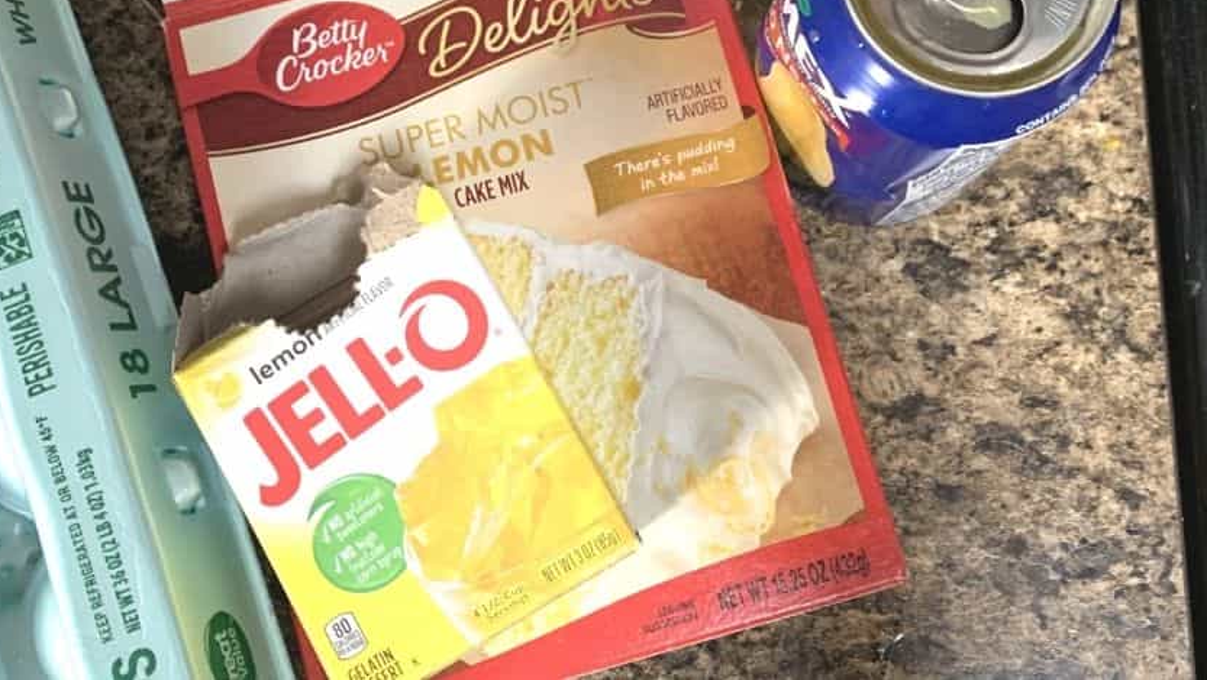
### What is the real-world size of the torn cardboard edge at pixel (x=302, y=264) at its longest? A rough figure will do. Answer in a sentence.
Judging from the image, the torn cardboard edge at pixel (x=302, y=264) is about 75 millimetres long.

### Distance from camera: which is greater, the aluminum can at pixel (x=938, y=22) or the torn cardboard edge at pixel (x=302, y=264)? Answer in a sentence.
Of the aluminum can at pixel (x=938, y=22) and the torn cardboard edge at pixel (x=302, y=264), the camera is farther from the torn cardboard edge.

